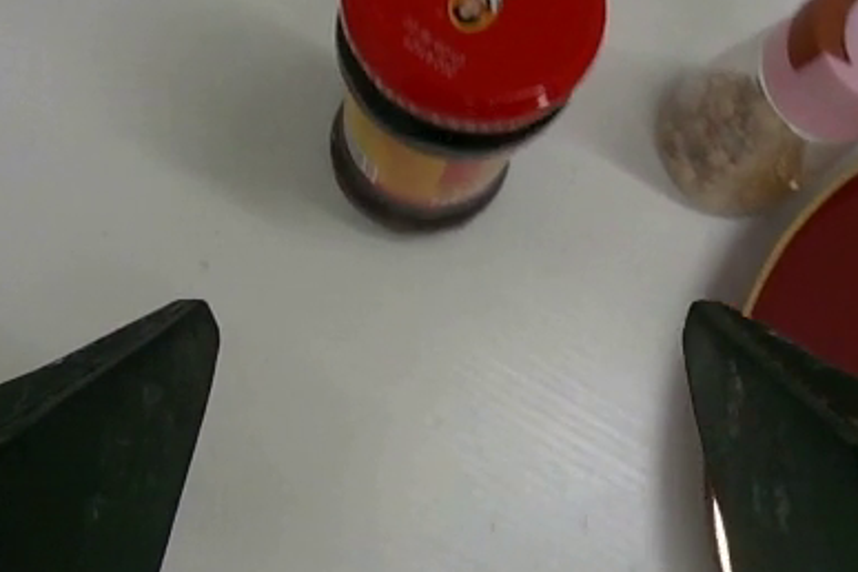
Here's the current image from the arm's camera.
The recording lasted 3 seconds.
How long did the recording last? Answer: The recording lasted 3 seconds.
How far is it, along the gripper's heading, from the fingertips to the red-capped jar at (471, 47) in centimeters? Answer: Approx. 8.0 centimetres
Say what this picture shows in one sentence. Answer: A gripper's two dark fingers reach over a white surface that holds two jars and part of a round, dark red object.
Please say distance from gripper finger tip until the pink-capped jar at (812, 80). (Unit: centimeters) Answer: Approx. 16.9 centimetres
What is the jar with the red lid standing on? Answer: A white surface
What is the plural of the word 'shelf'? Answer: The plural of 'shelf' is 'shelves'.
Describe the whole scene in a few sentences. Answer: The view looks down at a pale surface with dark gripper fingers at the lower left and right. A labelled jar with a shiny red lid stands near the top, and a clear container with a pink top and light brown contents is at the upper right. A round, dark red object with a gold-coloured rim is partly visible at the right edge.
